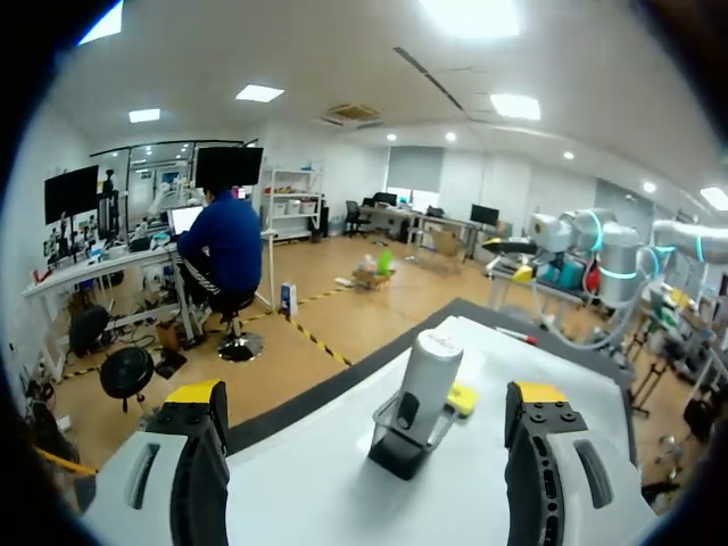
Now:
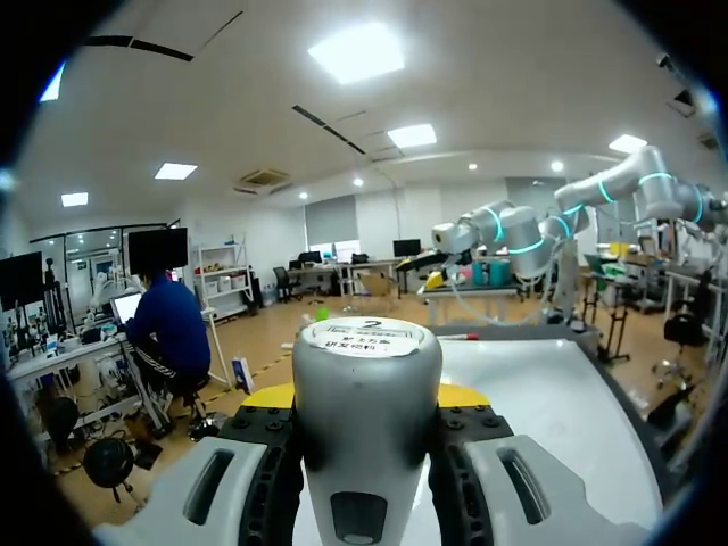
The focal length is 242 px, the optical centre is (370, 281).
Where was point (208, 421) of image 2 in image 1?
[241, 341]
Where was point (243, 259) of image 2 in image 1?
[318, 187]
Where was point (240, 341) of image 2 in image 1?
[295, 267]
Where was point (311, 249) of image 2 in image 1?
[388, 191]
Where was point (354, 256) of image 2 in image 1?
[430, 208]
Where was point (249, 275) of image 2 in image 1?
[320, 203]
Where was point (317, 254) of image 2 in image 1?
[394, 197]
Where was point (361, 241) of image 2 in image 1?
[440, 195]
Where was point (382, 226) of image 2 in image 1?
[465, 187]
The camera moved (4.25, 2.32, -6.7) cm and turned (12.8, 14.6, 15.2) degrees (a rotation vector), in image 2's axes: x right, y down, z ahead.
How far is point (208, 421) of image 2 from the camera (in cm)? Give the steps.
Match in image 1: (241, 341)
Lens distortion: too large to triangulate
Depth by eye ≈ 118.5 cm
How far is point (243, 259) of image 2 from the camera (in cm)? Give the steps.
Match in image 1: (318, 187)
Lens distortion: too large to triangulate
Depth by eye ≈ 467.3 cm
